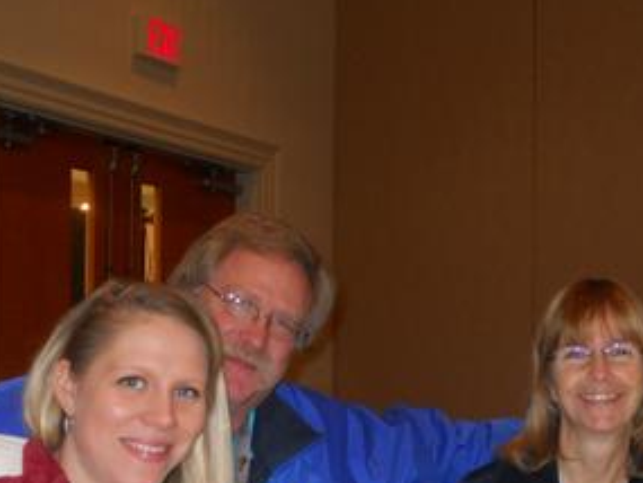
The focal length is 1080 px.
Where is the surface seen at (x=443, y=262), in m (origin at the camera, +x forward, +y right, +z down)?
(6.59, 0.75, 0.13)

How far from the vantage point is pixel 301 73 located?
6.81 meters

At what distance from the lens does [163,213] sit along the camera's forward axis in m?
6.02

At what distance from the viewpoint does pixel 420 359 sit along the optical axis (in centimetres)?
659

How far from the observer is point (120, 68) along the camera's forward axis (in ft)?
18.2

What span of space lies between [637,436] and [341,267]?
4.75 metres

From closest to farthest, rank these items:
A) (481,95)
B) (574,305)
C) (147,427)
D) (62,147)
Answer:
(147,427) < (574,305) < (62,147) < (481,95)

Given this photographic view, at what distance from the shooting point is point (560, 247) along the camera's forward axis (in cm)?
621

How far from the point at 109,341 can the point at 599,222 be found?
479 cm

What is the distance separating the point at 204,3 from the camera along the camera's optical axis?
20.0 ft

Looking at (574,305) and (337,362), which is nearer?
(574,305)

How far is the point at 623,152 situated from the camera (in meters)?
6.07

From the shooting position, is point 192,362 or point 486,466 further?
point 486,466

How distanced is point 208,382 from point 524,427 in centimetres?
87

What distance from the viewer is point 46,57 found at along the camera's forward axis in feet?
16.8

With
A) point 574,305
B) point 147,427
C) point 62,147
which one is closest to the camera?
point 147,427

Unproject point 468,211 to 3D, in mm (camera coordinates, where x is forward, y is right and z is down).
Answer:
(6540, 889, -185)

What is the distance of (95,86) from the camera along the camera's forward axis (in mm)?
5371

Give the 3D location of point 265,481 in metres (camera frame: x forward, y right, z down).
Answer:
(2.19, -0.11, 0.49)

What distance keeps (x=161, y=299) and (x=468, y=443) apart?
0.99 metres

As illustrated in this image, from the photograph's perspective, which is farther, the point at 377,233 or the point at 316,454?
the point at 377,233

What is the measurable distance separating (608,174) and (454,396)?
1599mm

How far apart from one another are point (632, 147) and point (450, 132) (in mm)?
1148
